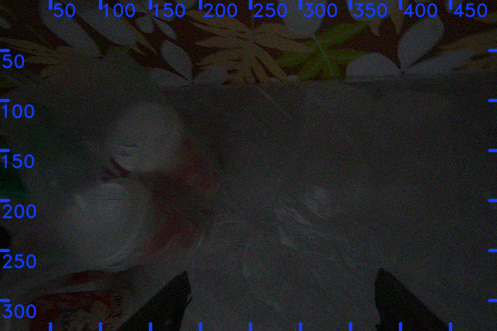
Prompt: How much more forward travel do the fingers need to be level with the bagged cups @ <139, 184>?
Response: 141 mm.

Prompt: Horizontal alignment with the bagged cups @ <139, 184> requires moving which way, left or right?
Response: Left.

